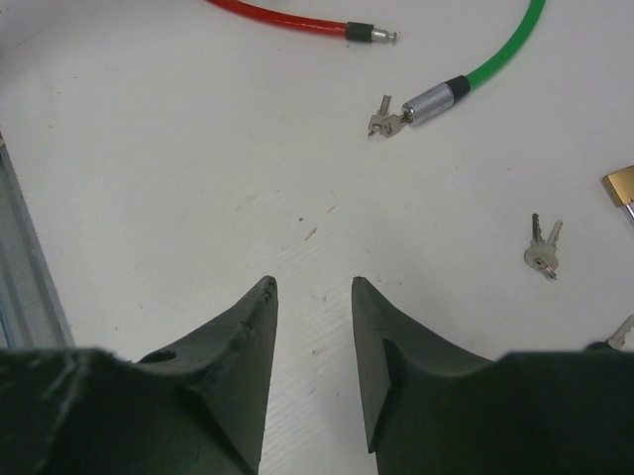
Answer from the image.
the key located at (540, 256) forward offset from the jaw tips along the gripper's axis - 4 in
